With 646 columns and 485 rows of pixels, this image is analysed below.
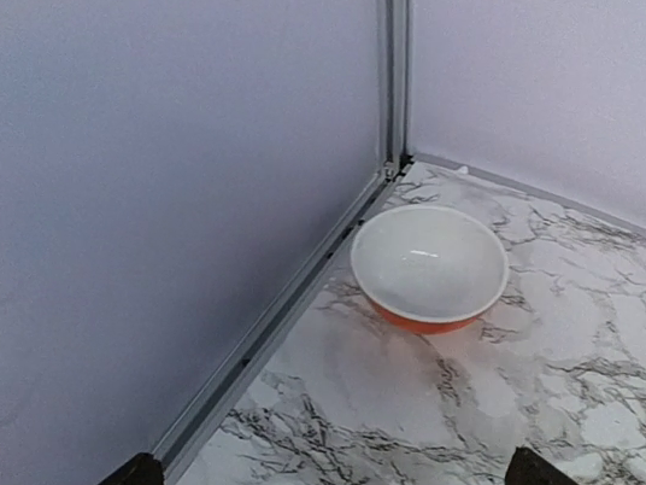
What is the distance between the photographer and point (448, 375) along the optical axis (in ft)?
0.911

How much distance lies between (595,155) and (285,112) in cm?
34.3

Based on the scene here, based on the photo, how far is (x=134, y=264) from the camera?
23.4cm

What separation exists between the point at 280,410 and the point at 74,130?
222 millimetres

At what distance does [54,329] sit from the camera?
190 millimetres

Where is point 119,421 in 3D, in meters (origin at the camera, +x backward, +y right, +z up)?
(-0.248, -0.147, -0.126)

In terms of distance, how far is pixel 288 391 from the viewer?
11.09 inches

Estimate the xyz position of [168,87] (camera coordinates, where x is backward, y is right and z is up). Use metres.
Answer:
(-0.216, -0.090, 0.091)

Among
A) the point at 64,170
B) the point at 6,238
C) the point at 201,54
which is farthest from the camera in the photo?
the point at 201,54

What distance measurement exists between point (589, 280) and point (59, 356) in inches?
16.79

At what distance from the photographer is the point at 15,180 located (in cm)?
15.2

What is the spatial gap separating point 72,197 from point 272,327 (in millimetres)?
233

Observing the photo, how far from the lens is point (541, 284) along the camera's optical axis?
330mm

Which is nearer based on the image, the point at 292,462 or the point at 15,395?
the point at 15,395

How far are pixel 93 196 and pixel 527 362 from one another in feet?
1.035

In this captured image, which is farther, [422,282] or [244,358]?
[244,358]

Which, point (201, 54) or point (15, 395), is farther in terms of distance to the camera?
point (201, 54)

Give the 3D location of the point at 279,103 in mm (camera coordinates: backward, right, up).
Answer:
(-312, -35, 111)

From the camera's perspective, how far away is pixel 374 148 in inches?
19.64

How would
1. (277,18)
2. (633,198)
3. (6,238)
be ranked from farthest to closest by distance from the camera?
(633,198), (277,18), (6,238)

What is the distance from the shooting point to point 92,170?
0.190 metres

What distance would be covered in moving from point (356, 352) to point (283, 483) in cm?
11.2

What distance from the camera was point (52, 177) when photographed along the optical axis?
170mm
